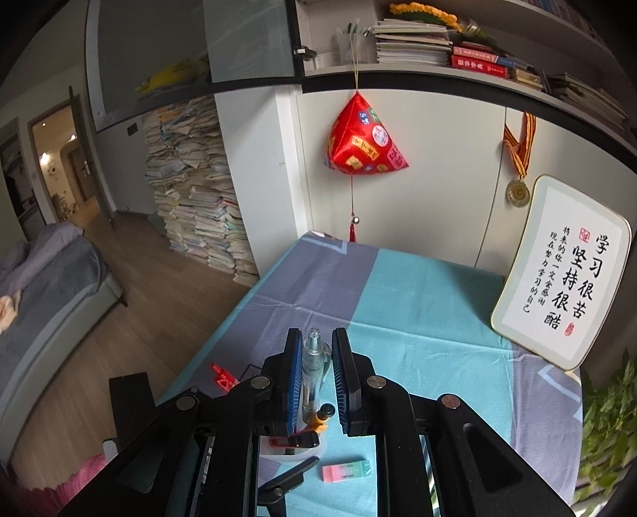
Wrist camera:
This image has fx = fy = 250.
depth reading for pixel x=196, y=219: 116 centimetres
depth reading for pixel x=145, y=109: 24 centimetres
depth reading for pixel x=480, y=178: 45 centimetres
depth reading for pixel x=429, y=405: 7 centimetres
